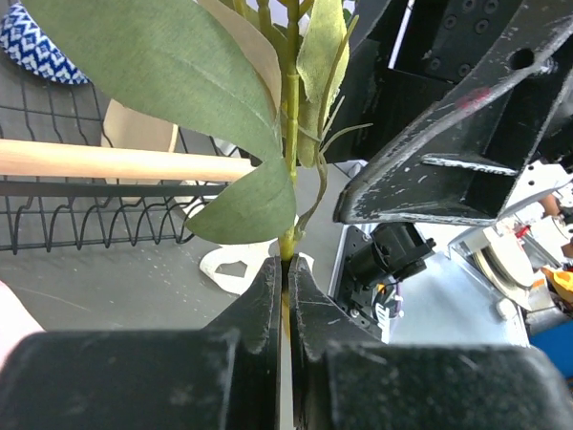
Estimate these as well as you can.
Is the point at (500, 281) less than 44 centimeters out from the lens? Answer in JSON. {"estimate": false}
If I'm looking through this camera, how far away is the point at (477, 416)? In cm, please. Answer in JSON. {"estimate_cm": 2.9}
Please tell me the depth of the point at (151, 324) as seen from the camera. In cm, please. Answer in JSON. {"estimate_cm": 38.7}
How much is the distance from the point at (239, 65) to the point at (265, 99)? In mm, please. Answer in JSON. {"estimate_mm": 13}
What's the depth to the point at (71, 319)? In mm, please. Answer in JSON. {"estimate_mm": 344}
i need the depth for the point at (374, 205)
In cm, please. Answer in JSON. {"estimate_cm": 12.5}
